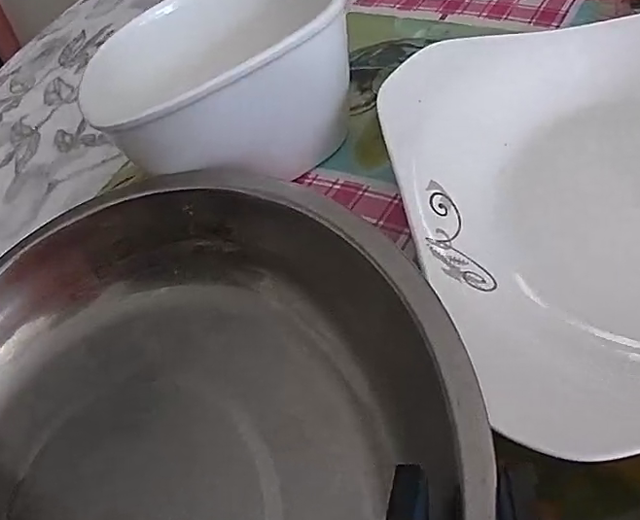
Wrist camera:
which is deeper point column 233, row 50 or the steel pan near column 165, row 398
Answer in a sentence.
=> Point column 233, row 50 is deeper.
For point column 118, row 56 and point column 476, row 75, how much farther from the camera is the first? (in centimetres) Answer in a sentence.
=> Point column 118, row 56 sits 3.7 cm further back.
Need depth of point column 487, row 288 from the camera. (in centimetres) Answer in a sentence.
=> The camera is 16.2 cm from point column 487, row 288.
